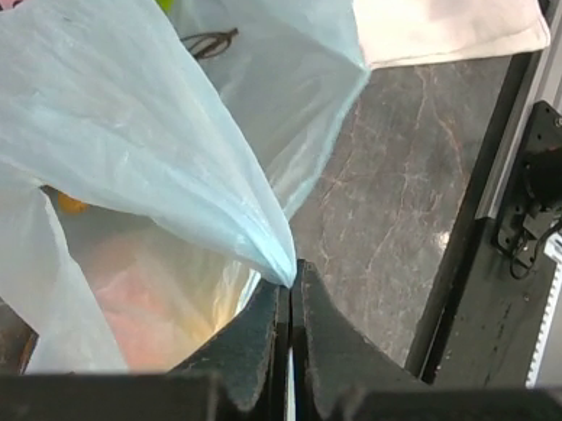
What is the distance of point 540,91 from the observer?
2.191ft

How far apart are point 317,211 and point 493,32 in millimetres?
306

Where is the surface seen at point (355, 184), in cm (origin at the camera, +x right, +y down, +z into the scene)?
(6.9, -2.4, 52.4)

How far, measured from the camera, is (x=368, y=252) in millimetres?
519

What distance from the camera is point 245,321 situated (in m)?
0.102

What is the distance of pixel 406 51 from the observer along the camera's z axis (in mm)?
559

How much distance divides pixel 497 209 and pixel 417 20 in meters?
0.214

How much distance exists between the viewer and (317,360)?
3.31 inches

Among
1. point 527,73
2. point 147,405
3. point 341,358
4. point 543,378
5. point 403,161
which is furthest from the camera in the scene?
point 527,73

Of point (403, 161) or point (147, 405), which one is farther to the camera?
point (403, 161)

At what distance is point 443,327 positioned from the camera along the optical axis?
0.553 m

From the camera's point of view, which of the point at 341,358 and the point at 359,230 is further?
the point at 359,230

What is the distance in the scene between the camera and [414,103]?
1.882ft

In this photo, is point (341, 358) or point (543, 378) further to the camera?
point (543, 378)

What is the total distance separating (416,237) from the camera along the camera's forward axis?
54.8 cm

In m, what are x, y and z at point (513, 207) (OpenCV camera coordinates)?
(0.250, -0.003, 0.602)

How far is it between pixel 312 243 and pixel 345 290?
0.052 m

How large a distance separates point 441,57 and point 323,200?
0.719 feet

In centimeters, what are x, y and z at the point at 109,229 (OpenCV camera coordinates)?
(-11.8, 1.3, 39.4)

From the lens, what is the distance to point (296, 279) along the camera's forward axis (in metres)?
0.128

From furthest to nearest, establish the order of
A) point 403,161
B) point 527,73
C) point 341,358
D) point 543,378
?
point 527,73
point 543,378
point 403,161
point 341,358

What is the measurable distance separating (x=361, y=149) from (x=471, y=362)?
236 millimetres

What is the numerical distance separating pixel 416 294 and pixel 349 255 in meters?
0.083
